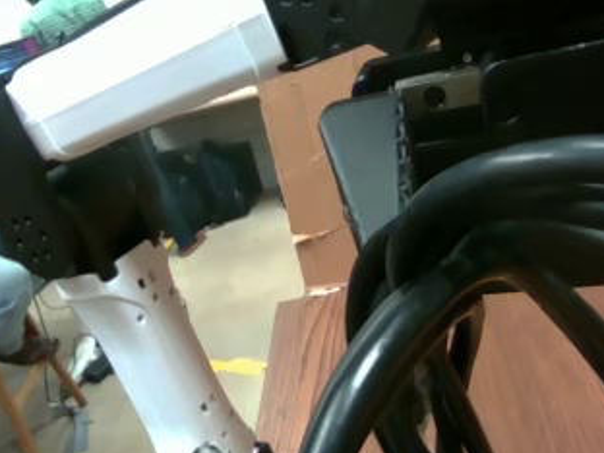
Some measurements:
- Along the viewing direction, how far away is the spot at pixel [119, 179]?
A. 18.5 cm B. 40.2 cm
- B
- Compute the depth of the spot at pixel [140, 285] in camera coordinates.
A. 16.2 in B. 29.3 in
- A
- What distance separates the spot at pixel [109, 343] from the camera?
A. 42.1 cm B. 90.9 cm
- A
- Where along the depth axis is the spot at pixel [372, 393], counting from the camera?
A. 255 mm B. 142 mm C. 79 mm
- C
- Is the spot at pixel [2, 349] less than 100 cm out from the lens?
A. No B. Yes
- A
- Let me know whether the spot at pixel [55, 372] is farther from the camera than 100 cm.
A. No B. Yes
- B
